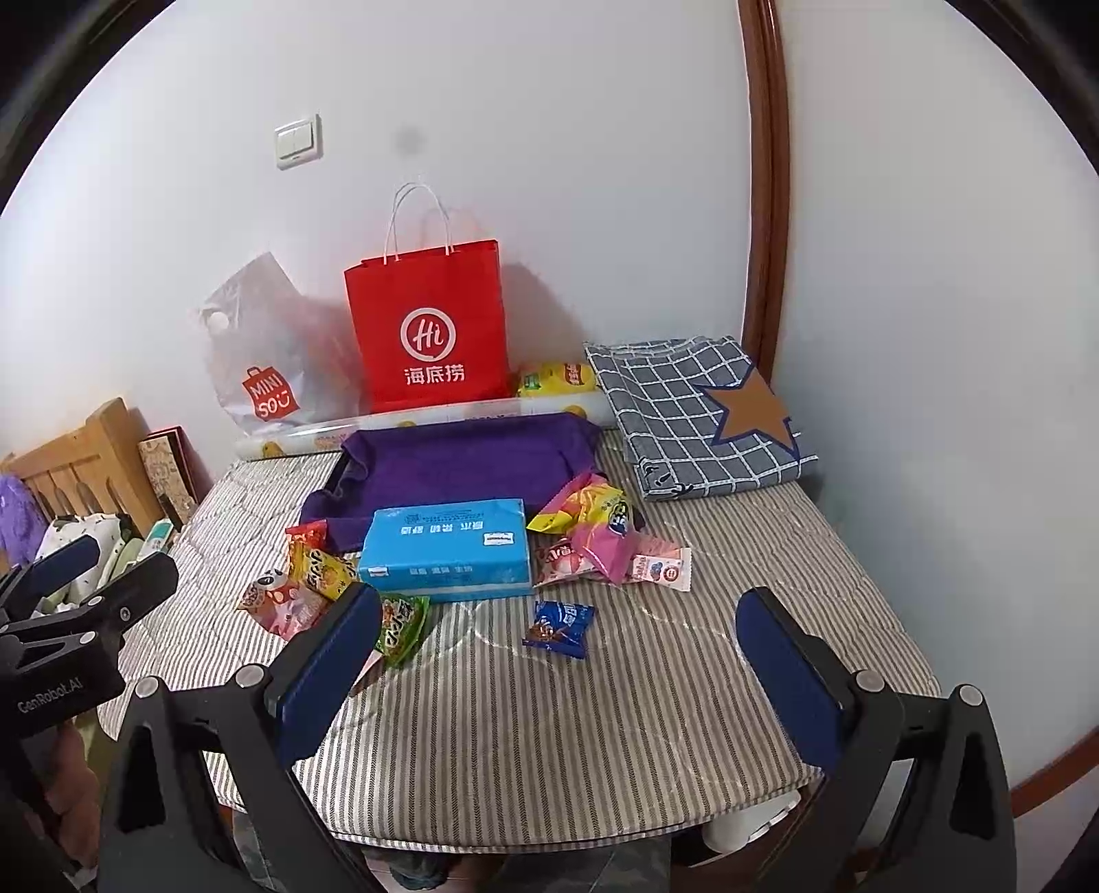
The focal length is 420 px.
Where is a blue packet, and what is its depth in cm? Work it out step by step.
Position in the image: (560, 627)
Edge pixels: (531, 622), (586, 633)
Apparent size = √((586 - 531)² + (633 - 622)²) = 56 px
Real size ≈ 4.7 cm
Distance = focal length × real size / apparent size = 420 × 4.7 / 56 = 35.2 cm
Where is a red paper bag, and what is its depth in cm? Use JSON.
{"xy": [433, 330], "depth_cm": 57.8}
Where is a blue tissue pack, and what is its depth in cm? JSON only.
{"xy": [447, 550], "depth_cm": 35.6}
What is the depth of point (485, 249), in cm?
52.6
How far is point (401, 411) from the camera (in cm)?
59.9
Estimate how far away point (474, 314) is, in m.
0.57
